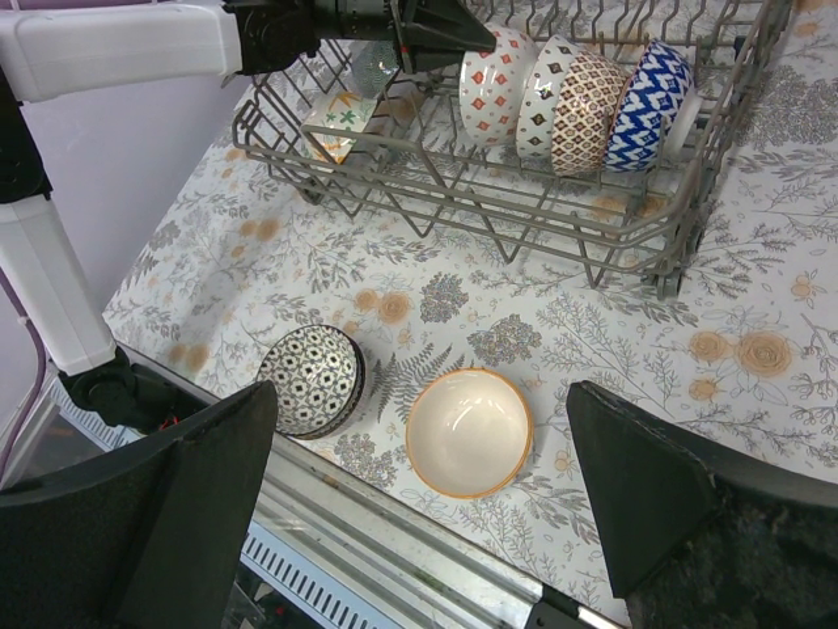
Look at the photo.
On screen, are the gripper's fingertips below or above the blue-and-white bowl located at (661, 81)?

below

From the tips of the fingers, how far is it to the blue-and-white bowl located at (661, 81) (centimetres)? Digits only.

38.3

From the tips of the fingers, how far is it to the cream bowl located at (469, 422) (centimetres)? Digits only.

33.1

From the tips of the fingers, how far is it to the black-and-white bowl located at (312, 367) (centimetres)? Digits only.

38.2

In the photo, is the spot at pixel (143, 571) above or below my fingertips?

below

